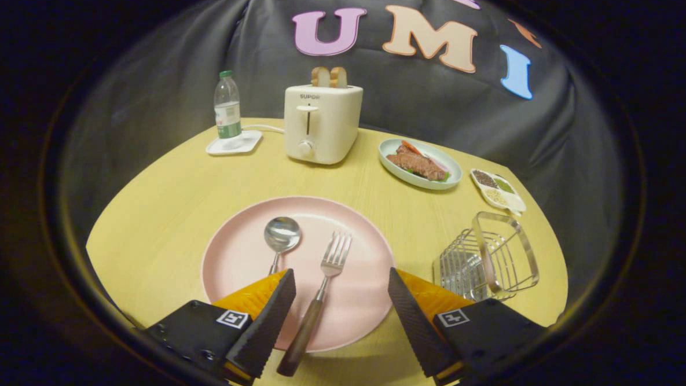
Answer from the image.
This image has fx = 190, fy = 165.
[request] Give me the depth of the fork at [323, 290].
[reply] 16.8cm.
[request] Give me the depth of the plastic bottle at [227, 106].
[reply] 32.6cm.
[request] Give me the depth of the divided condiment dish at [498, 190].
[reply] 33.9cm.
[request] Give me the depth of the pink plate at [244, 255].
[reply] 18.9cm.
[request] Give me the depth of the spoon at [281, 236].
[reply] 21.3cm.
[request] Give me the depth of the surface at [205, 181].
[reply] 30.3cm.
